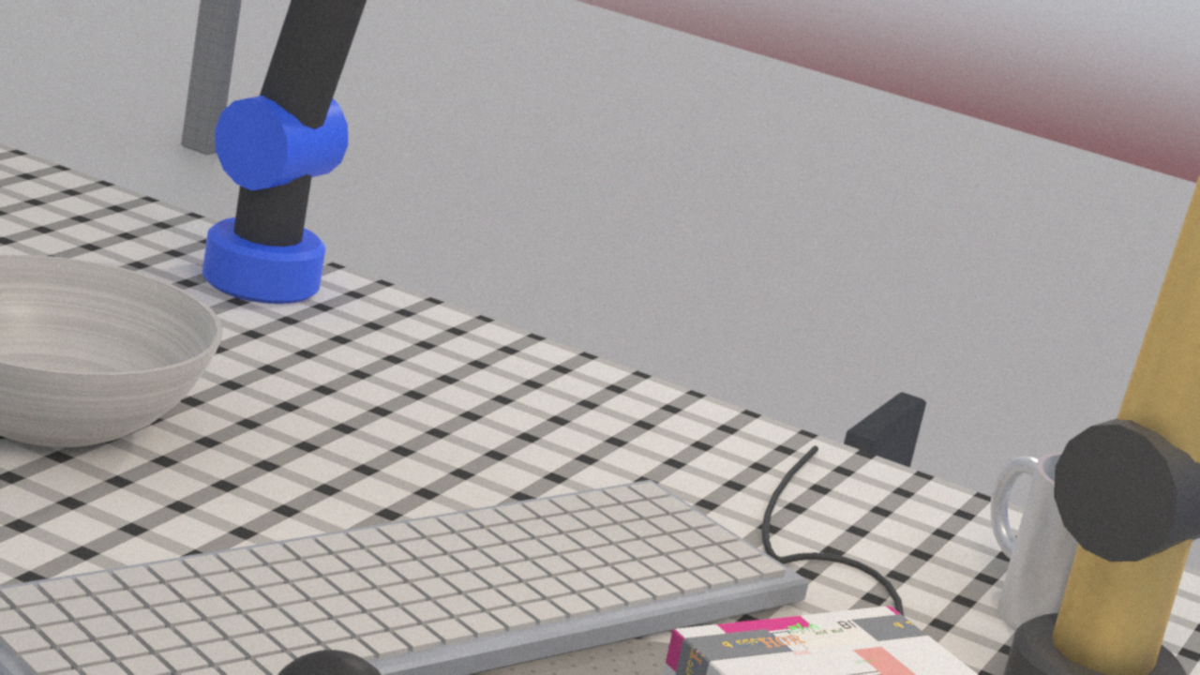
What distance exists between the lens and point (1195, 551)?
3.37 m

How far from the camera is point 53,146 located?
162.38 inches

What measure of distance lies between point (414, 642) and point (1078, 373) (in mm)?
3050

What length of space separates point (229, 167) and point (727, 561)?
0.47 metres

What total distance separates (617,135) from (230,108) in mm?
3420

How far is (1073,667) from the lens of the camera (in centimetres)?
117.3

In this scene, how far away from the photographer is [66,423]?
123.4 centimetres

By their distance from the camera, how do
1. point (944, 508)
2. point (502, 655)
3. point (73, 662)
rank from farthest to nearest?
point (944, 508) → point (502, 655) → point (73, 662)

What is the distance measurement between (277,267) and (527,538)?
37.1cm

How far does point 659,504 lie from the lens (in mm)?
1305

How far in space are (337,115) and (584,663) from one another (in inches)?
20.43

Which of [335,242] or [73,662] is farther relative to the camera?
[335,242]

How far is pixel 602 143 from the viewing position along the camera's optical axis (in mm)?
4826

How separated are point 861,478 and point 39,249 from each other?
553mm

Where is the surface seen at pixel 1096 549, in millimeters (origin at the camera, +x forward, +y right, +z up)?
(1150, 239, -102)

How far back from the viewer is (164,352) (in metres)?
1.34

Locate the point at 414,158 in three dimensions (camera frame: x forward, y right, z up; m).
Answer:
(4.472, -0.347, 0.335)

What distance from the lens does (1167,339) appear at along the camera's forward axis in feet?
3.68

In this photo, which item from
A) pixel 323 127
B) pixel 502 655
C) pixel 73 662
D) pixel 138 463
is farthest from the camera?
pixel 323 127

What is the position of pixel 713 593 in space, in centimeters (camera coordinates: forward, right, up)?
(121.9, 5.8, -13.1)

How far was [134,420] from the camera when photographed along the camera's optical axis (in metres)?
1.25

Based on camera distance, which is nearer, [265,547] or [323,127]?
[265,547]
